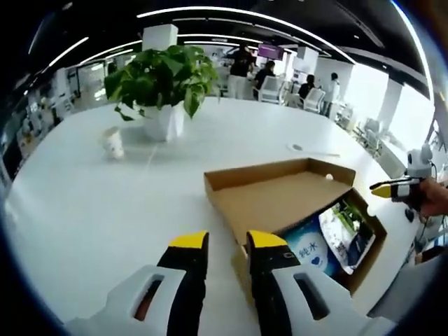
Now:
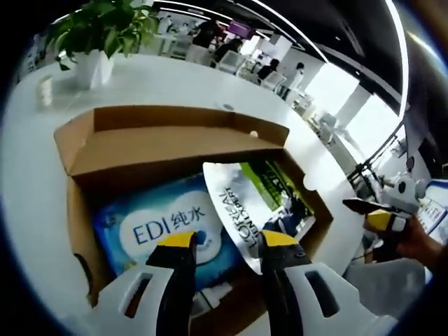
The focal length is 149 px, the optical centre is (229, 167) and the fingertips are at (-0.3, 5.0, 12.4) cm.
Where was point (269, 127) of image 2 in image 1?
[340, 170]
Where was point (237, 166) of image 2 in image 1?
[330, 211]
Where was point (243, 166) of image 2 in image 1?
[333, 210]
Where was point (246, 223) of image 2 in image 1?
[341, 247]
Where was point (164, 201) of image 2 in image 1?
[293, 243]
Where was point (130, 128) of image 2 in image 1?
[238, 187]
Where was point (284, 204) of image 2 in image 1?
[357, 230]
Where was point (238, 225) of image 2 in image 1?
[338, 248]
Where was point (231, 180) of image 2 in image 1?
[330, 222]
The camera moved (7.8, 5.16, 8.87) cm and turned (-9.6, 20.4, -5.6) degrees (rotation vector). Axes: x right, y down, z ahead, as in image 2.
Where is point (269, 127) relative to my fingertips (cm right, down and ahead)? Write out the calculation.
Same point in image 1: (340, 170)
Lens distortion: too large to triangulate
Depth ≈ 27.2 cm
Right of the camera ≈ 7.7 cm
Down from the camera ≈ -7.8 cm
Offset = (right, down, depth) - fingertips = (7.7, -7.8, 27.2) - (-0.3, 5.0, 12.4) = (8.0, -12.8, 14.8) cm
Would the fingertips close on that exact spot? no
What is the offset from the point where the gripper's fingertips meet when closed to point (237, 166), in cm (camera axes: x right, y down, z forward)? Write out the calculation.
Same point in image 1: (330, 211)
Lens distortion: too large to triangulate
Depth ≈ 18.0 cm
Right of the camera = (x - centre x) · depth / focal length = (237 - 229) · 18.0 / 149 = 1.0 cm
Down from the camera = (y - centre y) · depth / focal length = (166 - 167) · 18.0 / 149 = -0.1 cm
Offset = (right, down, depth) - fingertips = (1.0, -0.1, 18.0) - (-0.3, 5.0, 12.4) = (1.3, -5.1, 5.6) cm
Would the fingertips close on that exact spot? no
